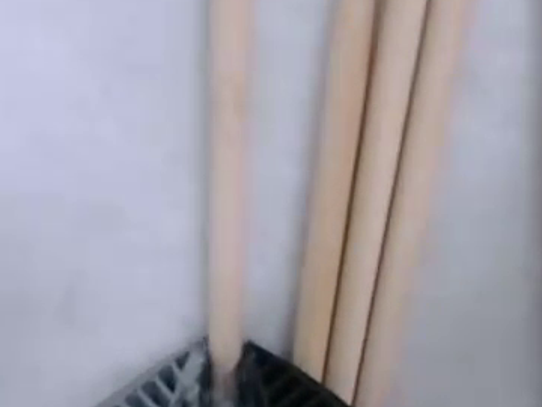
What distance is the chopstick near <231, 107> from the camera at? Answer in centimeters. Somewhere near 11.5 centimeters.
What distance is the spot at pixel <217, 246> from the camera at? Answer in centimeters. Somewhere near 12.4 centimeters.
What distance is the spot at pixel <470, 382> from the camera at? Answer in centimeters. Somewhere near 14.0 centimeters.
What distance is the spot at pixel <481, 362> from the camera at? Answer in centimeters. Somewhere near 13.8 centimeters.
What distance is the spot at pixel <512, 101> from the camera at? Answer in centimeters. Somewhere near 12.0 centimeters.
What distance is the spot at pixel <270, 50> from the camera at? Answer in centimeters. Somewhere near 11.5 centimeters.
